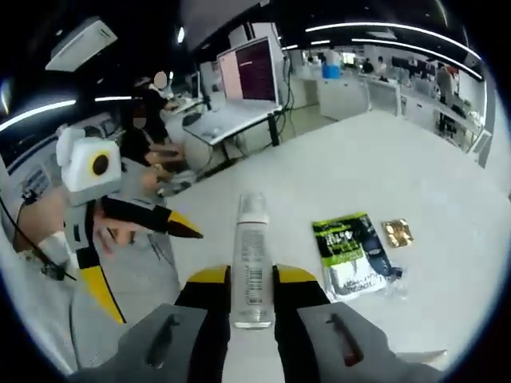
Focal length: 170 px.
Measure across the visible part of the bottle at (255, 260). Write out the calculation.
Actual size ≈ 2.6 cm
Endpoints: (233, 260), (271, 260)
Apparent size = 271 - 233 = 38 px
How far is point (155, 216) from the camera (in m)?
0.178
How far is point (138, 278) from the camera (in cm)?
22.4
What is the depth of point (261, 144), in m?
2.085
